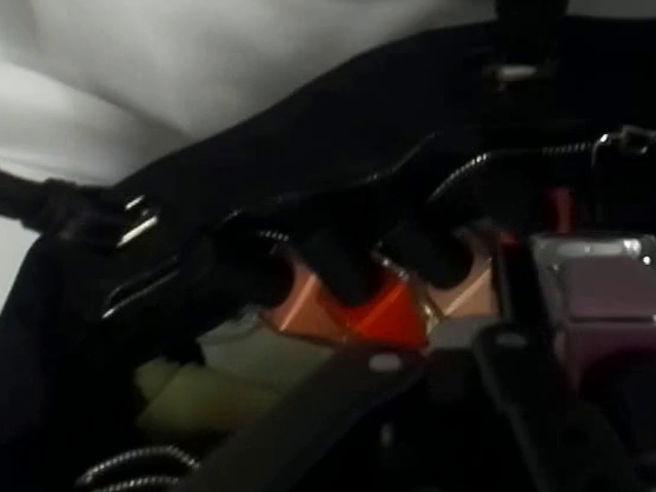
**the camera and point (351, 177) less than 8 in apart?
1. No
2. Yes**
1. No

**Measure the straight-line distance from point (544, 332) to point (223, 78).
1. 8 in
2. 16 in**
1. 8 in

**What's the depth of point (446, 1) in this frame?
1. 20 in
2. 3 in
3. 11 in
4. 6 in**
3. 11 in

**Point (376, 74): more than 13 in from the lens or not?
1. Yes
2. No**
2. No

